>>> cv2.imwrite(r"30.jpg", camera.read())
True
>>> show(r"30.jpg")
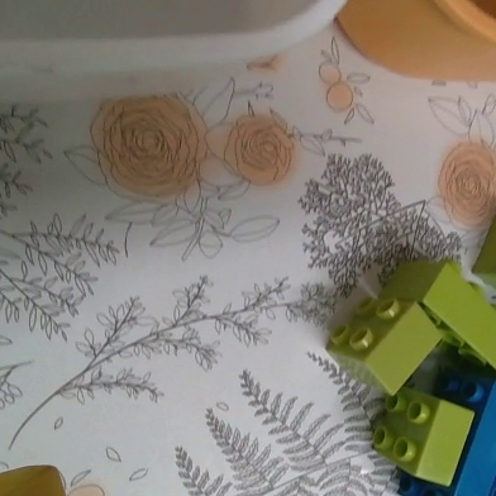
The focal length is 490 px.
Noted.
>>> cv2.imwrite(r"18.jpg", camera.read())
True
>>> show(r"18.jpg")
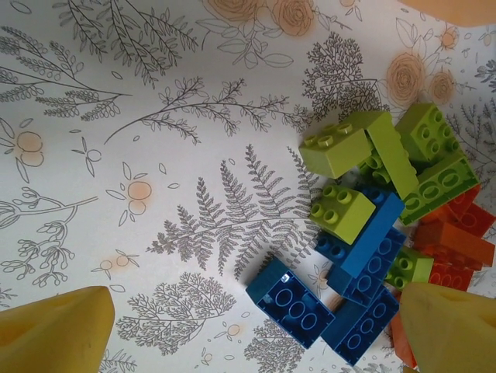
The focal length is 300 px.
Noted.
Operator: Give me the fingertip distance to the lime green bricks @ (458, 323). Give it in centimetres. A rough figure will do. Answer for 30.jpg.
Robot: 12
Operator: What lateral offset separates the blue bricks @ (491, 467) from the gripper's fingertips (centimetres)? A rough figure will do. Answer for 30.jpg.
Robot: right 8
